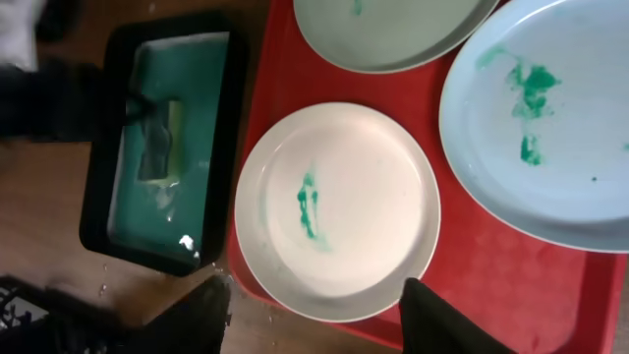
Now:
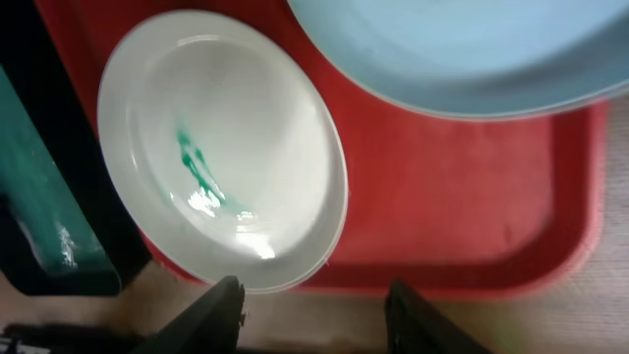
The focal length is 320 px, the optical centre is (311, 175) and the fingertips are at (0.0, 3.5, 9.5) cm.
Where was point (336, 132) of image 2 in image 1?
[436, 224]
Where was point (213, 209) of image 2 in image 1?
[300, 240]
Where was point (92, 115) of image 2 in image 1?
[249, 140]
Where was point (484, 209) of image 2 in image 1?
[521, 316]
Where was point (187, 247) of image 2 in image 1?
[261, 261]
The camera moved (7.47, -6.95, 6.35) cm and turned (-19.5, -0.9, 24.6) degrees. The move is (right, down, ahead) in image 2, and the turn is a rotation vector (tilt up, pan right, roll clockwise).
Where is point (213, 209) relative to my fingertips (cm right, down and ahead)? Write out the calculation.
Match in image 1: (300, 240)
Lens distortion: small
With the camera's turn undone = (300, 240) rotated by (19.5, 0.9, -24.6) degrees = (310, 131)
Parallax in x = 310 - 213 = 97 px
Pixels from centre = 310 - 311 = -1 px
Depth = (focal length * move right - pixels from centre * move ahead) / parallax = (320 * 7.47 - (-1) * 6.35) / 97 = (2390.4 - (-6.35)) / 97 = 2396.75 / 97 = 24.7 cm
Right of the camera = (x - centre x) * depth / focal length = (213 - 311) * 24.7 / 320 = -7.6 cm
Down from the camera = (y - centre y) * depth / focal length = (209 - 175) * 24.7 / 320 = 2.6 cm
From the fingertips = (right, down, depth) - fingertips = (-7.6, 2.6, 24.7) - (0.0, 3.5, 9.5) = (-7.6, -0.9, 15.2) cm
Between the fingers? no
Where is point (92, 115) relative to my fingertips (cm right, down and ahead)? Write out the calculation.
Match in image 1: (249, 140)
Lens distortion: small
With the camera's turn undone = (249, 140) rotated by (19.5, 0.9, -24.6) degrees = (215, 57)
Parallax in x = 215 - 92 = 123 px
Pixels from centre = 215 - 311 = -96 px
Depth = (focal length * move right - pixels from centre * move ahead) / parallax = (320 * 7.47 - (-96) * 6.35) / 123 = (2390.4 - (-609.6)) / 123 = 3000 / 123 = 24.4 cm
Right of the camera ~ -16.9 cm
Down from the camera ~ -4.6 cm
From the fingertips = (right, down, depth) - fingertips = (-16.9, -4.6, 24.4) - (0.0, 3.5, 9.5) = (-16.9, -8.1, 14.9) cm
Between the fingers? no
